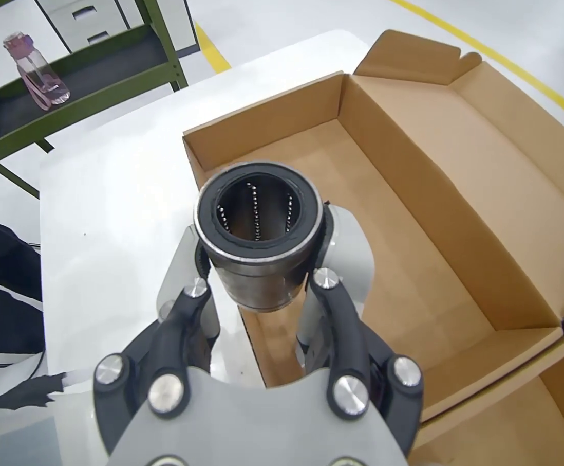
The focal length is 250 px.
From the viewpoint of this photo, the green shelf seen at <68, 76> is 77 cm away.
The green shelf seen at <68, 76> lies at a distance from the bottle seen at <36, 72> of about 14 cm.
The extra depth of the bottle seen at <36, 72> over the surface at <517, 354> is 48 cm.
